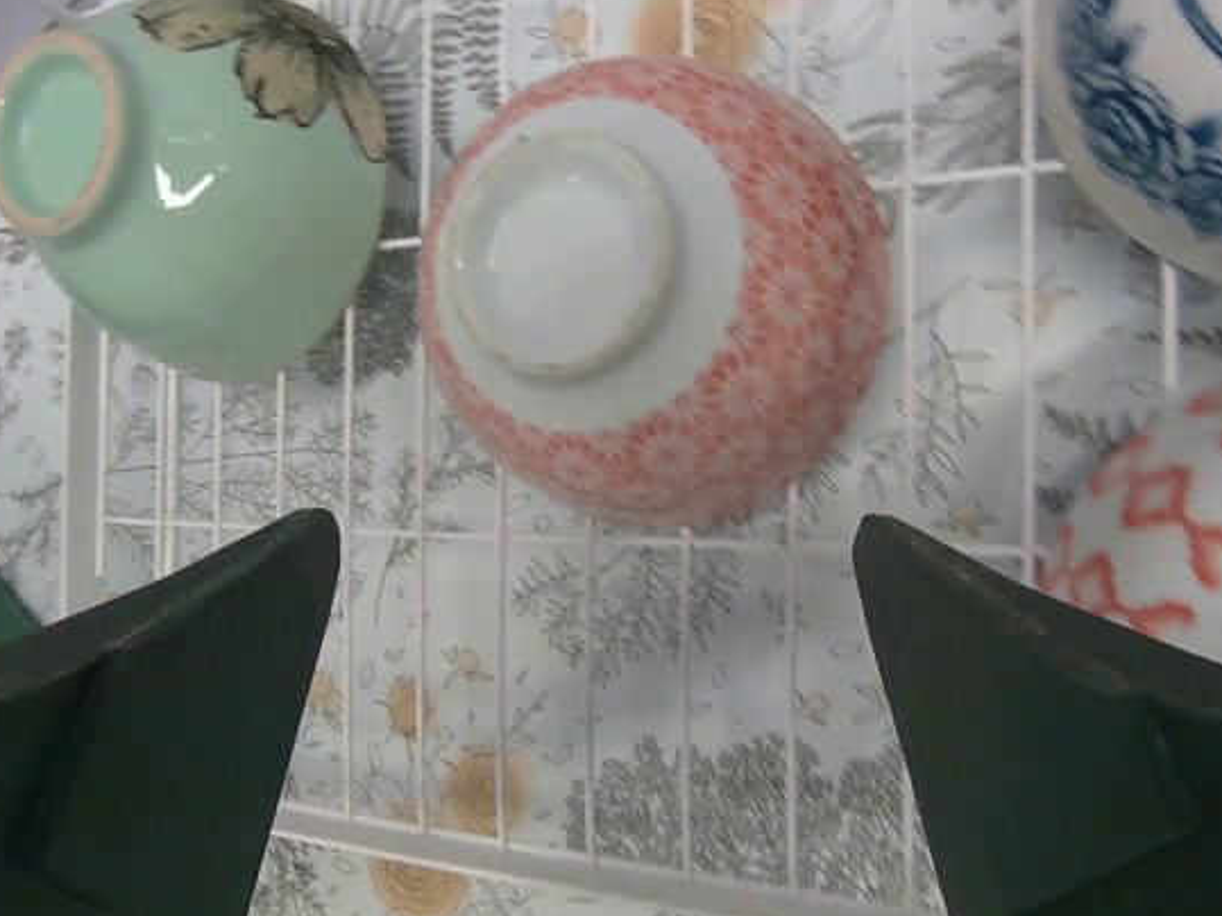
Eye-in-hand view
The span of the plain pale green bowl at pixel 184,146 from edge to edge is 10.4 centimeters.
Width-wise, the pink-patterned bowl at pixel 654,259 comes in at 10.2 centimeters.
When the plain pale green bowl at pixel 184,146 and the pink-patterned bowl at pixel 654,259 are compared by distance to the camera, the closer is the pink-patterned bowl.
